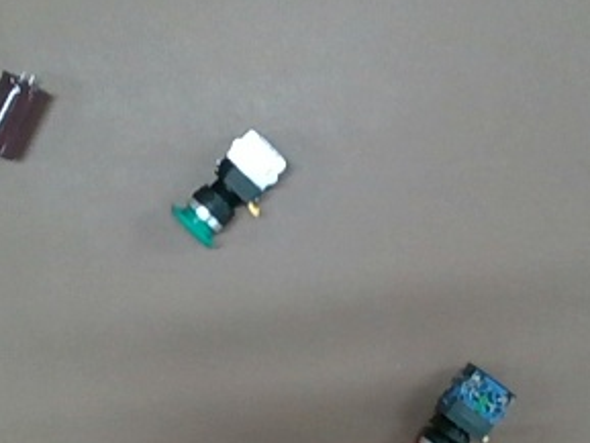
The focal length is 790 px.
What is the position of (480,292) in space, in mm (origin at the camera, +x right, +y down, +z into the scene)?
(128, 50, 547)

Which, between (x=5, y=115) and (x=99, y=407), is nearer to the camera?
(x=5, y=115)

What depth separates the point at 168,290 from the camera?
54.2 centimetres

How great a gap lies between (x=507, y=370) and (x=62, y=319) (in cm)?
31.2

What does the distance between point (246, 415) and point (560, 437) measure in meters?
0.224

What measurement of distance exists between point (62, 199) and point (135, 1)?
141 mm

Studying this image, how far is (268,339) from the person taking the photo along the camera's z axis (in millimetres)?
544

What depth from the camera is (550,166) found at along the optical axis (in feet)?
1.786

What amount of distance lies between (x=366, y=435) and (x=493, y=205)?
0.183m

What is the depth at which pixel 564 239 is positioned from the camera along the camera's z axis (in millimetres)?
546

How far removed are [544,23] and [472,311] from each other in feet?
0.653

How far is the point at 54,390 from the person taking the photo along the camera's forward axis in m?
0.542

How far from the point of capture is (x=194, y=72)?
0.537 m

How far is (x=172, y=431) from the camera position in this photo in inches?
21.47

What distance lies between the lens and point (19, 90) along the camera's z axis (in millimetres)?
510

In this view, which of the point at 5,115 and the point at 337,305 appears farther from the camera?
the point at 337,305

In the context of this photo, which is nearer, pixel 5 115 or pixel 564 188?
pixel 5 115

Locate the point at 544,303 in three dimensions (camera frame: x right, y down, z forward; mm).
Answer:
(173, 57, 548)

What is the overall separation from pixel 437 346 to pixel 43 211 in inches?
11.28

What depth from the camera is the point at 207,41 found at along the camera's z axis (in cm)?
53.6

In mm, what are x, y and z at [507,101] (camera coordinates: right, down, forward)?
(143, -80, 542)
